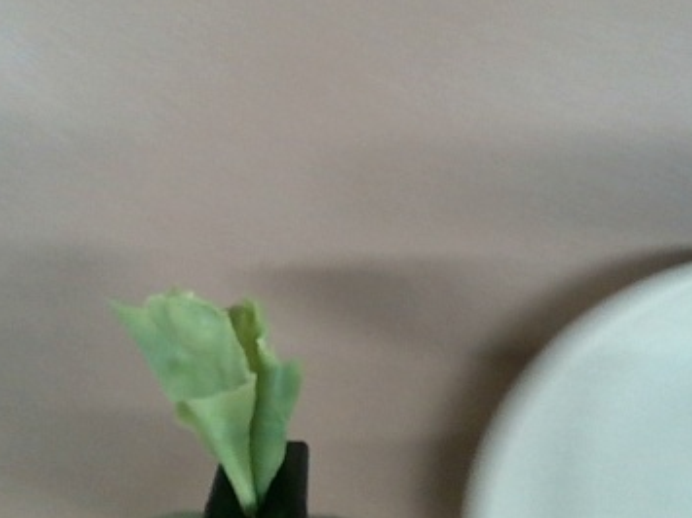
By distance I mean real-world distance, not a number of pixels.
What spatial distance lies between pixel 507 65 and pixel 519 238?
0.06 metres

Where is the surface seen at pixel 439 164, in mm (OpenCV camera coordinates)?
(32, -33, 263)

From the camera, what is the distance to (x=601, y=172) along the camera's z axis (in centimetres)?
26.6

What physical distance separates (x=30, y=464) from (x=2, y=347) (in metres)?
0.04

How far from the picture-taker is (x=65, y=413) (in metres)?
0.27

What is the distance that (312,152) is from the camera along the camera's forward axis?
259mm

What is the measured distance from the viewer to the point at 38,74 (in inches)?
9.80

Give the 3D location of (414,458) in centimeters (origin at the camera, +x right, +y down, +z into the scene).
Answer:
(2.5, 7.3, 28.2)

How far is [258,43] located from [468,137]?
7.9 centimetres

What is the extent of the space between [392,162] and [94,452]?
150mm

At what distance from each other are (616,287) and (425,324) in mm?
69

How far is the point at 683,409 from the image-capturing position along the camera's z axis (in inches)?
10.83

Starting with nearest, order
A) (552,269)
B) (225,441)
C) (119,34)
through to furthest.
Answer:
(225,441), (119,34), (552,269)

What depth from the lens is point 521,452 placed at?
26.5 cm

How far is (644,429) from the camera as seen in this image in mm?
275

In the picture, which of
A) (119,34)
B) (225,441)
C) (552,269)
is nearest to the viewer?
(225,441)

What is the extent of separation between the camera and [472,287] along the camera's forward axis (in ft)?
0.89

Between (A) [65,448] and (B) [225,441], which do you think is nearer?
(B) [225,441]

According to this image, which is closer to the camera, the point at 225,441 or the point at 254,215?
the point at 225,441

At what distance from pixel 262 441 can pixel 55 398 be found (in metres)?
0.15

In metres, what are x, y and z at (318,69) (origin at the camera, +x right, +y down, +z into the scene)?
(-0.009, -0.065, 0.254)

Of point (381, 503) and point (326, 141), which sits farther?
point (381, 503)

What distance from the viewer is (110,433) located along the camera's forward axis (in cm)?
27.3
